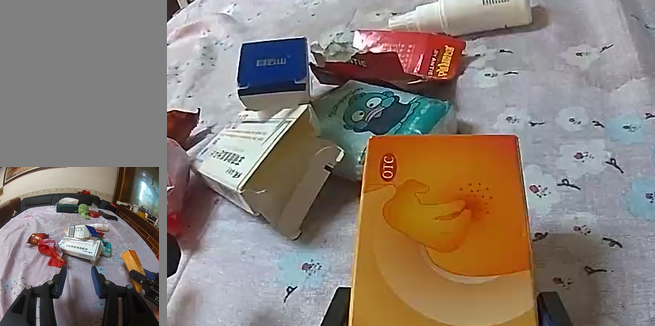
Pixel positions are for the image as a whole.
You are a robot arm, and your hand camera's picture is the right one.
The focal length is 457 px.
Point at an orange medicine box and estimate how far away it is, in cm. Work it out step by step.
Position in the image: (445, 286)
Opposite edges: (348, 316), (537, 318)
Apparent span = √((537 - 348)² + (318 - 316)²) = 189 px
Physical span ≈ 4.5 cm
Distance = focal length · physical span / apparent span = 457 · 4.5 / 189 = 10.9 cm
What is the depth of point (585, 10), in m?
0.29
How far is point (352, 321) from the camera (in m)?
0.10
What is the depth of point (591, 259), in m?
0.16
